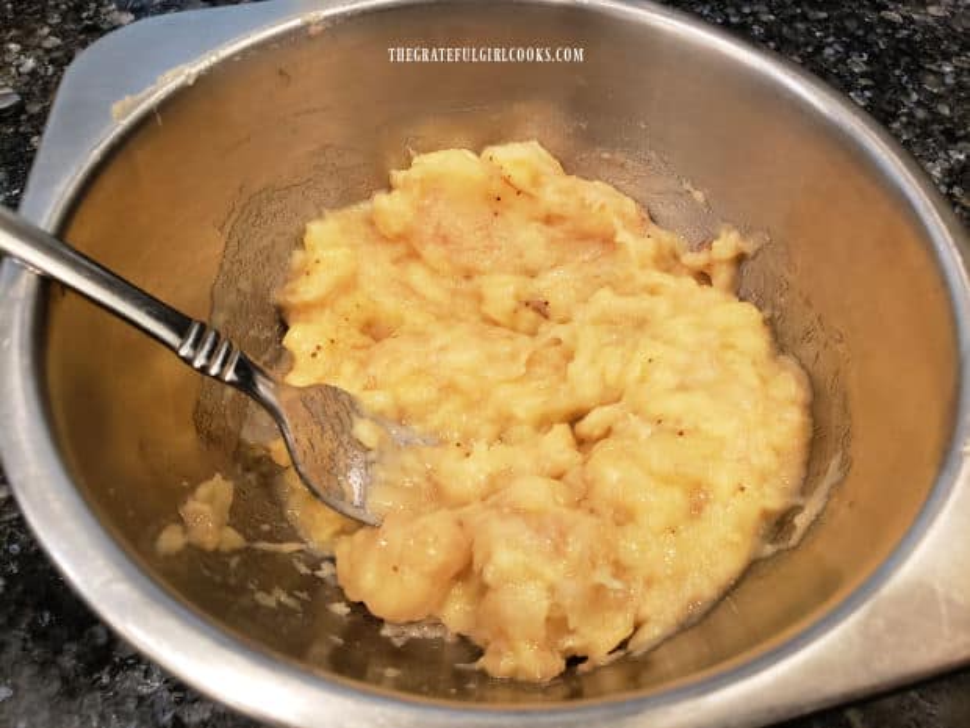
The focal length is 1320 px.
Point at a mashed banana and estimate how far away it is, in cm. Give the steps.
Position in the image: (545, 406)
Edges: (380, 194), (700, 612)
Size in pixels = sqrt((700 - 380)**2 + (612 - 194)**2) = 526 px
Physical size ~ 12.5 cm
Depth = focal length * physical size / size in pixels = 1320 * 12.5 / 526 = 31.4 cm
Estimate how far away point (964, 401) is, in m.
0.267
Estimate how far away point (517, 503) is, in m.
0.287
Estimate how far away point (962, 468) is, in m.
0.256
